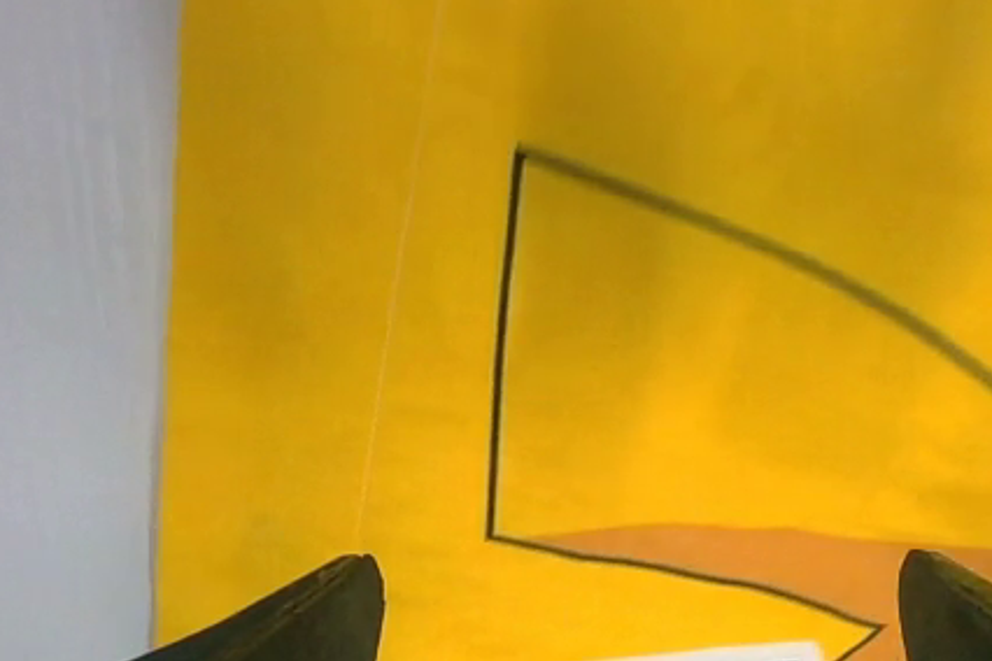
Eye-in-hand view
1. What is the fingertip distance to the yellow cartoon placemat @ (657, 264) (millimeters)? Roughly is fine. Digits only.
67
